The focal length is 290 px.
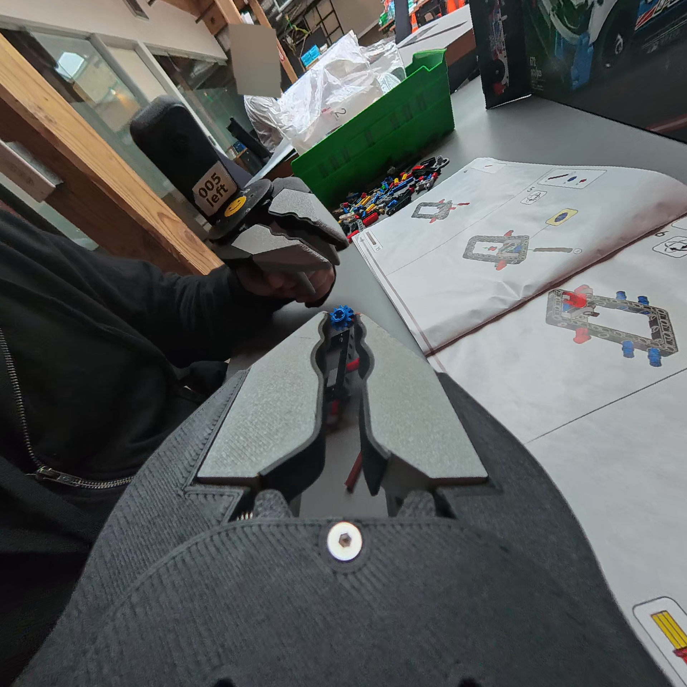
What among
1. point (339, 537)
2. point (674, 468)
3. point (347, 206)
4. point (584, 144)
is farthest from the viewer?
point (347, 206)

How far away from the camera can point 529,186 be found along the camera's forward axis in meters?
0.276

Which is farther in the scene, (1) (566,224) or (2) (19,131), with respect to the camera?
(2) (19,131)

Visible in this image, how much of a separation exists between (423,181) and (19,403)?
1.630 feet

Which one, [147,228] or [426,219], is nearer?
[426,219]

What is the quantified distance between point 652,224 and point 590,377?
0.119 m

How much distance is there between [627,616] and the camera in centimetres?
10.1

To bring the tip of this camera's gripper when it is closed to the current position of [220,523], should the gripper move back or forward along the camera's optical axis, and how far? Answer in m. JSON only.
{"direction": "back", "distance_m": 0.097}

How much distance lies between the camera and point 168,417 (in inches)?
12.98

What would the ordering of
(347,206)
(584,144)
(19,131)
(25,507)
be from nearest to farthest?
1. (25,507)
2. (584,144)
3. (347,206)
4. (19,131)

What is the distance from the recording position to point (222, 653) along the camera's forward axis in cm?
3.8

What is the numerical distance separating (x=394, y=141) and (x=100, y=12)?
17.572ft

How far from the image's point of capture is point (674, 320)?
0.148 m

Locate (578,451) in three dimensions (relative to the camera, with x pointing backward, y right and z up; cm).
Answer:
(-13.6, 11.1, -5.1)

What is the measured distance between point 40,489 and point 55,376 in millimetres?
95

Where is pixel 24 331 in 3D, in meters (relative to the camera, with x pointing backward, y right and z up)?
(-0.252, -0.279, 0.010)

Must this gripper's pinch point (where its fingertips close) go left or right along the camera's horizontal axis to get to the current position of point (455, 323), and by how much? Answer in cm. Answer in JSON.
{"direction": "right", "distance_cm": 8.3}

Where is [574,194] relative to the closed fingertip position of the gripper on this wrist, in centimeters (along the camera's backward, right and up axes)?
(-7.6, 18.4, 10.4)

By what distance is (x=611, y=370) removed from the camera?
149mm

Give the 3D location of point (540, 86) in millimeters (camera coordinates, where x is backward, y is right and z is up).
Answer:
(-386, 265, 344)

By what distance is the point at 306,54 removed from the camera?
196.73 inches

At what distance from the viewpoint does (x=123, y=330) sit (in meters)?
0.324

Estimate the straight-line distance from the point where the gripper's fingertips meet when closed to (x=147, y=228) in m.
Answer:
0.965

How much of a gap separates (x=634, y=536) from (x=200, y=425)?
16.2cm

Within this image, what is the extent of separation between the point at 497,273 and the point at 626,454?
14.5 cm

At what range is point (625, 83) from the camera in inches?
10.14

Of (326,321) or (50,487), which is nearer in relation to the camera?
(326,321)
